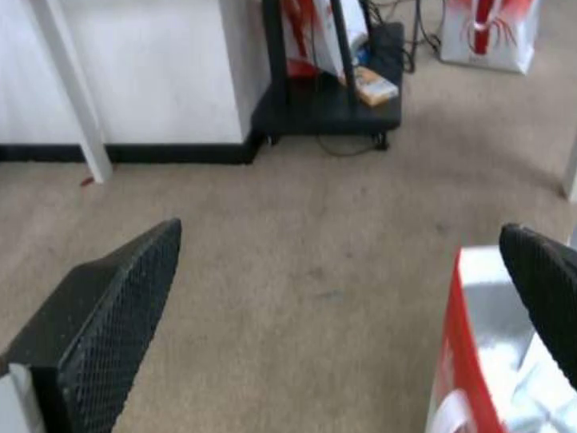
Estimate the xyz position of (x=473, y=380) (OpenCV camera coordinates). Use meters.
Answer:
(0.125, 0.083, 0.253)

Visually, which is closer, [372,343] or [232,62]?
[372,343]

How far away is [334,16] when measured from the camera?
0.975m

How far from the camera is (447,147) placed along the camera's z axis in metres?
1.011

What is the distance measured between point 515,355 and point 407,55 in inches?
43.41

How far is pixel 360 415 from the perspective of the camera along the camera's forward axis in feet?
1.847

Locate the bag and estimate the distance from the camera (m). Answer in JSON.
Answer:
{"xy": [472, 373], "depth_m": 0.255}

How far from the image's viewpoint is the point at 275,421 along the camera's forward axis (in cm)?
57.7

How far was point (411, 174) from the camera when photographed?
3.121 feet

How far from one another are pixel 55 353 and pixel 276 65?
3.407 ft

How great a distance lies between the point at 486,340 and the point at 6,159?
1485 millimetres

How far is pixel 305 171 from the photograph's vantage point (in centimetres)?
101.9

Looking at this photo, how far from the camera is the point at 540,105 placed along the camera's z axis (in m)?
1.093

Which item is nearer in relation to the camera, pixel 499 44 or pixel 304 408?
pixel 304 408

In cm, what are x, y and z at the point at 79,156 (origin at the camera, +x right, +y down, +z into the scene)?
(-65.0, -13.9, 122.8)

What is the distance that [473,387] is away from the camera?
9.95 inches

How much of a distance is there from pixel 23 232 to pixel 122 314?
113.7 cm

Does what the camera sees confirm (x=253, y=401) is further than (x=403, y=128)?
No
